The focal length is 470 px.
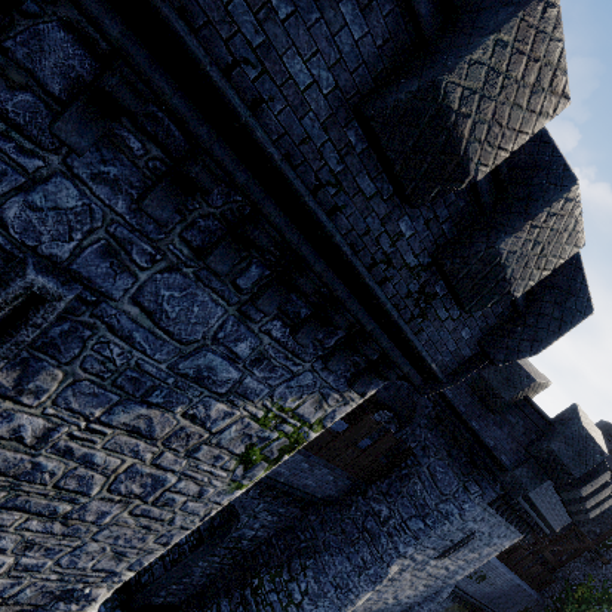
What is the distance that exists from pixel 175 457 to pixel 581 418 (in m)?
13.6

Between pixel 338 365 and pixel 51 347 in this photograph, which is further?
pixel 338 365

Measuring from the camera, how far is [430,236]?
610 cm

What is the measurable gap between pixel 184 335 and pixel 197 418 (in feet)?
5.91

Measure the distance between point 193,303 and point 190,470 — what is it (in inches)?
145

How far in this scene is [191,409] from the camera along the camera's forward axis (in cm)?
699

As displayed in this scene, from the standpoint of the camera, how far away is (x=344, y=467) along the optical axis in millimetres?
16387

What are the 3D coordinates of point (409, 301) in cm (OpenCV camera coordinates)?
(143, -6, 678)

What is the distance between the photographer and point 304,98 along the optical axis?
4.20m

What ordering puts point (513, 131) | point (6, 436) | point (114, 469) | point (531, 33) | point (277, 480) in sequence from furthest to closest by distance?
point (277, 480), point (114, 469), point (6, 436), point (513, 131), point (531, 33)

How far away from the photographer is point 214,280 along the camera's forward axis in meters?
5.66

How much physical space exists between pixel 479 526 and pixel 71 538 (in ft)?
52.4

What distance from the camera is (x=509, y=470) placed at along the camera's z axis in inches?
635

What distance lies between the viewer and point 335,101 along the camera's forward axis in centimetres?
436

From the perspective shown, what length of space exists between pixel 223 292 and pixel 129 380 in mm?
1729

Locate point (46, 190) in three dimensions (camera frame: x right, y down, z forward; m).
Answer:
(-2.37, -1.05, 4.17)

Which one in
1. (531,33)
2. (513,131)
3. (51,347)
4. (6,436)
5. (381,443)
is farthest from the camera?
(381,443)

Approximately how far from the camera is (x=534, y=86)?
4589mm

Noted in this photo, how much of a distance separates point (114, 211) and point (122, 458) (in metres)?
4.17

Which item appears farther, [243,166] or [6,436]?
[6,436]

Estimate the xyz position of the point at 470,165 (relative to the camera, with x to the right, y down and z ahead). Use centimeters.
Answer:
(163, -141, 488)

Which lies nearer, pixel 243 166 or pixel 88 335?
pixel 243 166

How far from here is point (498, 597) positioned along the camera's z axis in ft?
105
